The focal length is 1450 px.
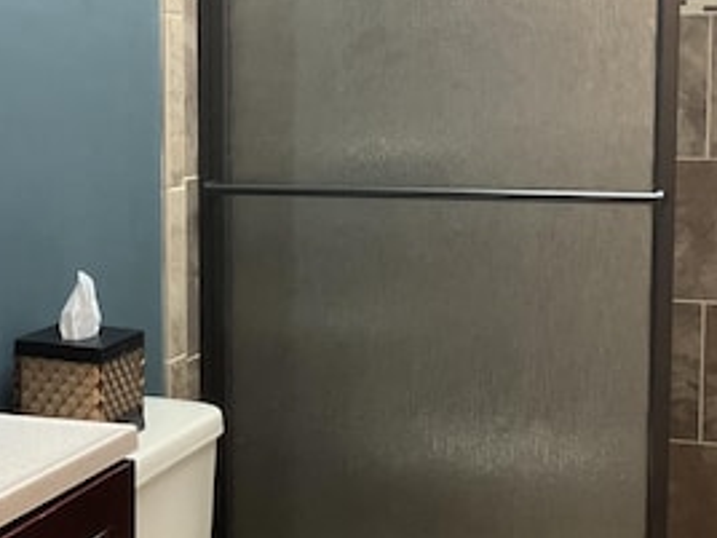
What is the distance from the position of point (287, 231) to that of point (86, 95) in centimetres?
58

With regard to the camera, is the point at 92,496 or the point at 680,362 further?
the point at 680,362

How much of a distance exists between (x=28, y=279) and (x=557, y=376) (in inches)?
38.1

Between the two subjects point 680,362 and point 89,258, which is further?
point 680,362

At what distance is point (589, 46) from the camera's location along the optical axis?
2497 mm

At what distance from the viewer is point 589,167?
8.25ft

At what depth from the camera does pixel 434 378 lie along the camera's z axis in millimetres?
2654

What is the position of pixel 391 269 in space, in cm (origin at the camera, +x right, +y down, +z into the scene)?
(6, 0, 266)

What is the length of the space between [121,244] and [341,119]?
0.50 meters

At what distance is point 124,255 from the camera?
7.98 ft

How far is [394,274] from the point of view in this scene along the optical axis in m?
2.66

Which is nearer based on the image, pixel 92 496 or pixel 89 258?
pixel 92 496

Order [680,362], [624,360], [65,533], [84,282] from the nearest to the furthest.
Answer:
[65,533] → [84,282] → [624,360] → [680,362]

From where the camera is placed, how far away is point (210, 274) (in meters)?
2.74

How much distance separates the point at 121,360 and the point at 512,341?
82cm

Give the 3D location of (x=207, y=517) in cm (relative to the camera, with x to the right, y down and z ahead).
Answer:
(-23, 38, 219)

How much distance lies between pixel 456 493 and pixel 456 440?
99 millimetres

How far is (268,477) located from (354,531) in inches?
7.5

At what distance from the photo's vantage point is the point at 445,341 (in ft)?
8.66

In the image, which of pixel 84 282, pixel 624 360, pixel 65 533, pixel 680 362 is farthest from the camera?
pixel 680 362

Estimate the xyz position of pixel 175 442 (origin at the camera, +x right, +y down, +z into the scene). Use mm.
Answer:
(-255, 242, 2009)

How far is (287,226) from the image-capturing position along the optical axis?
2.71m

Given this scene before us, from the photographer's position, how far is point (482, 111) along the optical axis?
257cm
